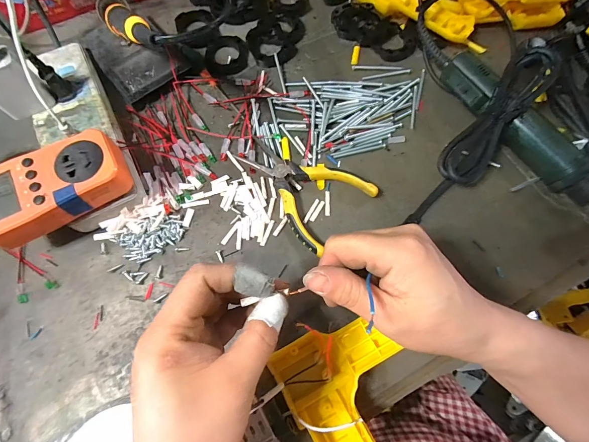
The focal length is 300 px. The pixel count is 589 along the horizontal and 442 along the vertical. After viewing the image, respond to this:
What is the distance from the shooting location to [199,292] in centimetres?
15.3

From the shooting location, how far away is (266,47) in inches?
15.84

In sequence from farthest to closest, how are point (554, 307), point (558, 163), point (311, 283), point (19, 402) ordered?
point (554, 307), point (558, 163), point (19, 402), point (311, 283)

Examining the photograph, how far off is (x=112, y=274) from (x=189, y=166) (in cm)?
13.5

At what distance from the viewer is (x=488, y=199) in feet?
1.09

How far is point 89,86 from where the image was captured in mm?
337

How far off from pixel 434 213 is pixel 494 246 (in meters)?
0.07

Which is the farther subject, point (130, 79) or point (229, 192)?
point (130, 79)

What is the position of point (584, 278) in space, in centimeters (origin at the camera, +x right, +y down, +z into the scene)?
(29.7, 5.8, 31.0)

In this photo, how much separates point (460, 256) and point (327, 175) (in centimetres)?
16.4

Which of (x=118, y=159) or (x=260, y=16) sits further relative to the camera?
(x=260, y=16)

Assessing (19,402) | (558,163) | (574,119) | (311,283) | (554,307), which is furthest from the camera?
(554,307)

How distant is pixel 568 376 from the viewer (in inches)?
7.27

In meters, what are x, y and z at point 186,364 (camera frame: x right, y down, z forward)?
(-0.051, 0.068, 0.142)

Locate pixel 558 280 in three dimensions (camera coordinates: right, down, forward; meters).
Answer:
(0.268, 0.060, 0.307)

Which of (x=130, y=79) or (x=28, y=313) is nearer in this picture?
(x=28, y=313)

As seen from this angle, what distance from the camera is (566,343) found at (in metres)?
0.19

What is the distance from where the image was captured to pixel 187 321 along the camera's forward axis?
0.15 meters

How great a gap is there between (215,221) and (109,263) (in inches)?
4.40

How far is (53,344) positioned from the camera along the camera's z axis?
28.0cm

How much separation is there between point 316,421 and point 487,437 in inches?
9.13

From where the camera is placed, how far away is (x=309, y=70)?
1.275 ft

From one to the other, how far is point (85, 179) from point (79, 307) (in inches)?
4.98
